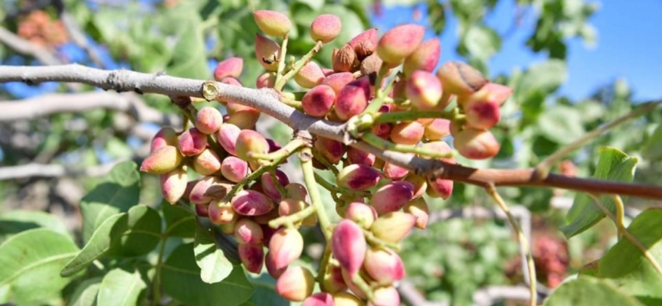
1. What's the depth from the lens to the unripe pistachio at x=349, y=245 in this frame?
It's roughly 313 mm from the lens.
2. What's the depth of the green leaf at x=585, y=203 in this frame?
It's roughly 410 mm from the lens.
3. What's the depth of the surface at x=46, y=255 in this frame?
It's roughly 449 mm from the lens.
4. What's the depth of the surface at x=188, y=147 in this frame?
It's roughly 376 mm from the lens.
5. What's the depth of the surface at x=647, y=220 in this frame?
It's roughly 357 mm from the lens.
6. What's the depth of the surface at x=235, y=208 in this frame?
It's roughly 360 mm from the lens.
